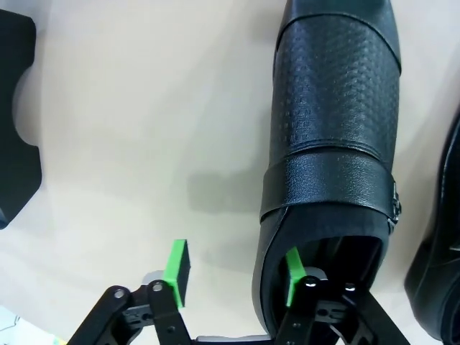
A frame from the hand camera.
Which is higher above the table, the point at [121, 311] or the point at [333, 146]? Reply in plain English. The one that's higher is the point at [121, 311].
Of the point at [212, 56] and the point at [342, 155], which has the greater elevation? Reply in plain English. Of the point at [212, 56] and the point at [342, 155], the point at [342, 155] is higher.
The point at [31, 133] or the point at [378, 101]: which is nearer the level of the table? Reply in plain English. Of the point at [31, 133] and the point at [378, 101], the point at [31, 133] is lower.
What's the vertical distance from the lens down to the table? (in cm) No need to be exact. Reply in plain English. The camera is 18 centimetres above the table.
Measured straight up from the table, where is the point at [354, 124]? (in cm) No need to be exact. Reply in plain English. The point at [354, 124] is 7 centimetres above the table.
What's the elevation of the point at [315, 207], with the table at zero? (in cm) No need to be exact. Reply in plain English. Relative to the table, the height of the point at [315, 207] is 9 centimetres.
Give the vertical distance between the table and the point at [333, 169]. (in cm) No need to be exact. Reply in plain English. Measured up from the table, the point at [333, 169] is at 8 centimetres.
